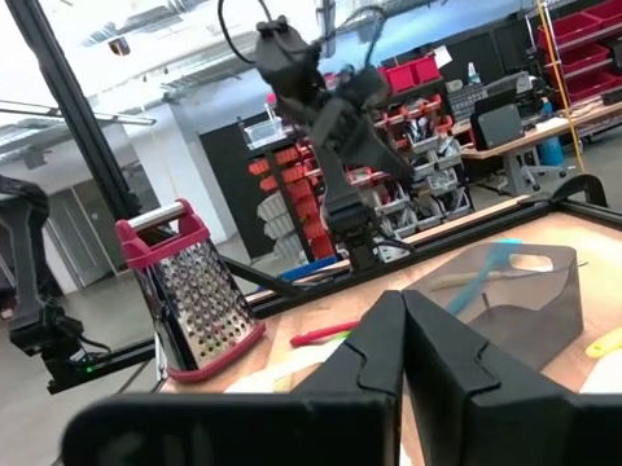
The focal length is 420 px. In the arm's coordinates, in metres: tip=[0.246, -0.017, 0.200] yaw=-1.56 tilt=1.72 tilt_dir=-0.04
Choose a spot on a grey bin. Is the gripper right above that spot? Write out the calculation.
Grey bin: at (526, 297)
Spot straight below the gripper: below the picture
Offset right in the picture: about 0.127 m
Offset up in the picture: about 0.349 m
Picture right, in the arm's axes = (cos(yaw), sin(yaw)) = (cos(-1.56), sin(-1.56)) = (0.011, -1.000)
Picture up, in the arm's axes = (-sin(yaw), cos(yaw)) = (1.000, 0.011)
Move = offset right * picture right + offset up * picture up = 0.127 * (0.011, -1.000) + 0.349 * (1.000, 0.011) = (0.350, -0.123) m
Goal = tip + move = (0.246, -0.017) + (0.350, -0.123) = (0.596, -0.140) m
Distance to move = sqrt(0.350^2 + (-0.123)^2) = 0.371 m
Lined up (within 0.02 m)? 0.371 >= 0.02, so no
